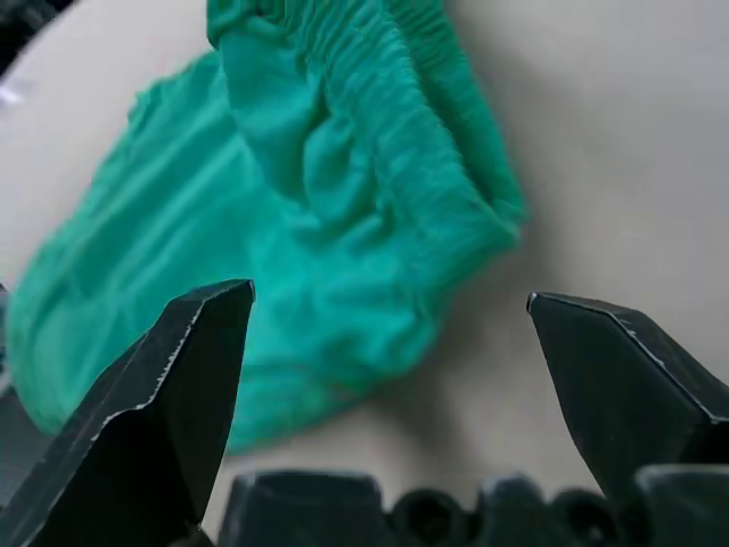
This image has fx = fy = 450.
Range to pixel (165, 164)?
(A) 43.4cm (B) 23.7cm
(B)
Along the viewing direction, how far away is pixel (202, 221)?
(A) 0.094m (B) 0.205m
(B)
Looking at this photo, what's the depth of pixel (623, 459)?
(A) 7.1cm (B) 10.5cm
(A)
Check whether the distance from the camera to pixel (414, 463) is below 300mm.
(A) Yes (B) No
(A)
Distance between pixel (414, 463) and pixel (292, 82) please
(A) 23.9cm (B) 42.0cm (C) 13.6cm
(C)
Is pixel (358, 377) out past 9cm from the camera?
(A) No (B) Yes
(B)
